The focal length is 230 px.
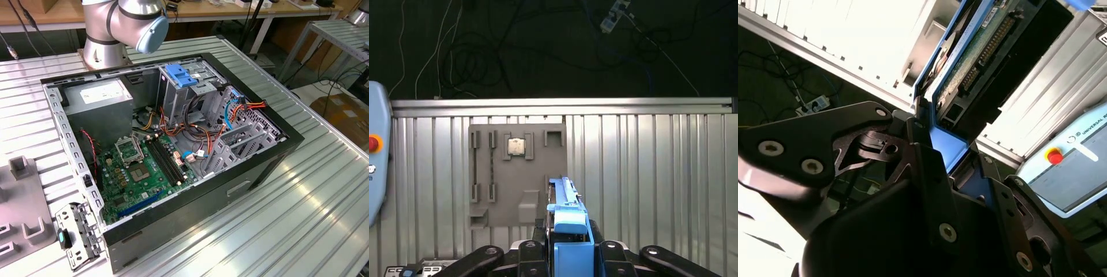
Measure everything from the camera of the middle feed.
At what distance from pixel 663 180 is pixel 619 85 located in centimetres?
95.9

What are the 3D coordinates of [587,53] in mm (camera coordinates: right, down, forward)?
(202, -516, 1340)

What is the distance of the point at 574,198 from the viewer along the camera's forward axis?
164mm

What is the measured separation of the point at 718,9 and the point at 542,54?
1.101m

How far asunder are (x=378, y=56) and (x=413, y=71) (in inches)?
8.59

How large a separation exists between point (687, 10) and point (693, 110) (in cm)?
121.8

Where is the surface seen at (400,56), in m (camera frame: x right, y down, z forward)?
(-0.897, -0.496, 1.321)

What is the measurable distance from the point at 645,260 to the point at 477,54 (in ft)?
4.693

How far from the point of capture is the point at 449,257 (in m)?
0.484

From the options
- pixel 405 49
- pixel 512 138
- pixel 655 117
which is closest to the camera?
pixel 512 138

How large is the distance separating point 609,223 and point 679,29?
53.87 inches

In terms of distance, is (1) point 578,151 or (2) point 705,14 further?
(2) point 705,14

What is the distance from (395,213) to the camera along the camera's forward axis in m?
0.481

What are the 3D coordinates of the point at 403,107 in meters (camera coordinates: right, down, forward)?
(-0.321, -0.073, 0.484)

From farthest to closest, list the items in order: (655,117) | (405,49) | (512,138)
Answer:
(405,49) > (655,117) > (512,138)

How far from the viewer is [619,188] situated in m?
0.501

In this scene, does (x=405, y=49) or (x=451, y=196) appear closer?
(x=451, y=196)

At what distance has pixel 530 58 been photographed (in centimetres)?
132.8

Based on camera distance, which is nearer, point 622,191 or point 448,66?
point 622,191

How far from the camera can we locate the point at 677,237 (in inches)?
19.88

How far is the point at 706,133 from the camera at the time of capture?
51.0 centimetres

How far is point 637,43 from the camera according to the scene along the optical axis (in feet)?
4.428

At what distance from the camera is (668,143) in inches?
19.91
